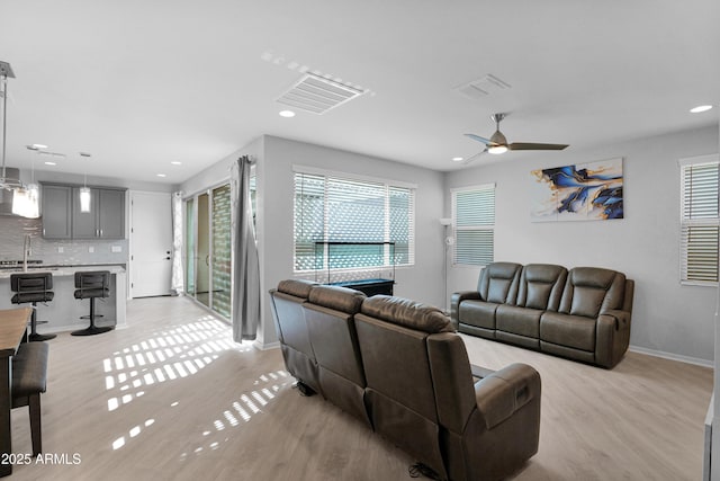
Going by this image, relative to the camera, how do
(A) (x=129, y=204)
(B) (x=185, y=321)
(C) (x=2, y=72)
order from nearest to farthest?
1. (C) (x=2, y=72)
2. (B) (x=185, y=321)
3. (A) (x=129, y=204)

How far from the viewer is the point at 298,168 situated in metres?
4.56

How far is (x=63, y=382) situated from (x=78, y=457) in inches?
59.3

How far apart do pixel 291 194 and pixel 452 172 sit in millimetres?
3328

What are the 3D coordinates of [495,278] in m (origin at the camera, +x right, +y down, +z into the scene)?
(2.05, 0.58, 5.28)

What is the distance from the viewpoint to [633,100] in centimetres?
317

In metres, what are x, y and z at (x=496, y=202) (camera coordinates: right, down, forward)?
(2.26, -0.63, 5.79)

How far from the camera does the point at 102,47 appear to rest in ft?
7.62

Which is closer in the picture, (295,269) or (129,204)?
(295,269)

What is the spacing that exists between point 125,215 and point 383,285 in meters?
5.91

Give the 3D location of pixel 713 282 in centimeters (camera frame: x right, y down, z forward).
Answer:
(390, 46, 385)

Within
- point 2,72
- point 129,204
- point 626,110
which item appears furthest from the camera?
point 129,204

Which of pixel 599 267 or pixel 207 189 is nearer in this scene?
pixel 599 267

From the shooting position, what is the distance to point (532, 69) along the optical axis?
260 cm

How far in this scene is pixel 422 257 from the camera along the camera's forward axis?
6207 mm

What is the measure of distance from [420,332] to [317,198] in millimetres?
3354

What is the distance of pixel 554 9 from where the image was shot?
6.31 ft

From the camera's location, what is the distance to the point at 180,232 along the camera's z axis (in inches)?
317

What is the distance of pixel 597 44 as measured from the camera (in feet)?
7.41

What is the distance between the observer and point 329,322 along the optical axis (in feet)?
7.51

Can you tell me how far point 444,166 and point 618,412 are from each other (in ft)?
14.0

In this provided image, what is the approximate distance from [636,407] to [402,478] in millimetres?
2246

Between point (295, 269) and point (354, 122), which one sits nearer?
point (354, 122)
